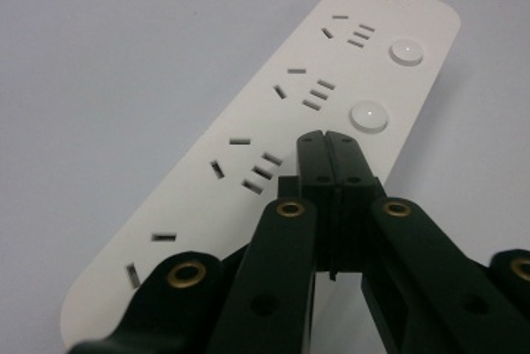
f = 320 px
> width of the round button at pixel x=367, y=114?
around 1.5 centimeters
